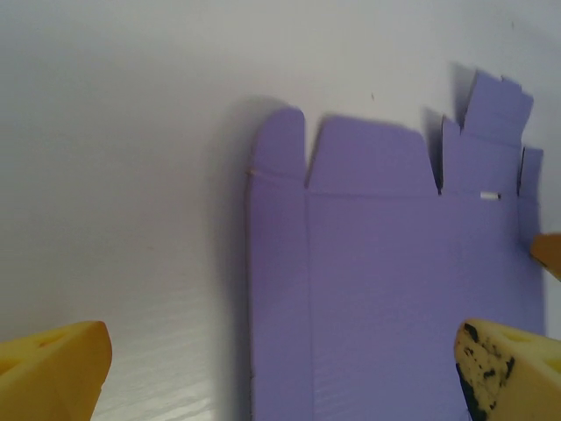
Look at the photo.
Input: Must the jaws be moved left so they line up with the sheet seen at [394, 281]? (yes/no)
Output: No
Input: Compute the depth of the sheet seen at [394, 281] in camera coordinates. Answer in a sentence.
Output: I'd say 0.191 m.
